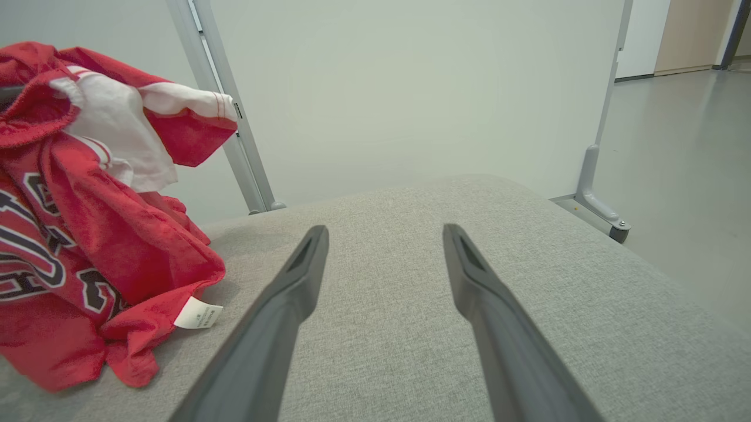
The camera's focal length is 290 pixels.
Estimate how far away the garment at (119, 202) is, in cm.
23.6
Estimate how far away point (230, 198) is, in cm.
74.9
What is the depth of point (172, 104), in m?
0.256
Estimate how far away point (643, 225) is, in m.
0.890
